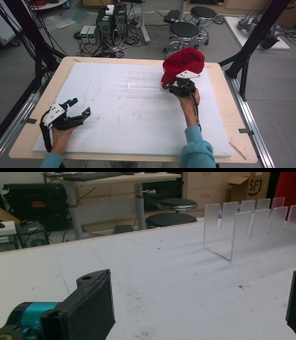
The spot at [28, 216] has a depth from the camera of 2.6 metres.
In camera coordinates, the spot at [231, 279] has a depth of 0.3 metres.
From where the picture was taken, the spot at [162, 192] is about 2.9 metres away.
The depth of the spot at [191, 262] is 0.3 metres.
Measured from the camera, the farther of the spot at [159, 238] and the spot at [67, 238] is the spot at [67, 238].
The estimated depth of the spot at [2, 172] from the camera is 2.7 metres.
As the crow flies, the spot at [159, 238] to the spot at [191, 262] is 0.1 metres.
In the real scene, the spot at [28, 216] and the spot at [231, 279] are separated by 2.7 metres, point to point.
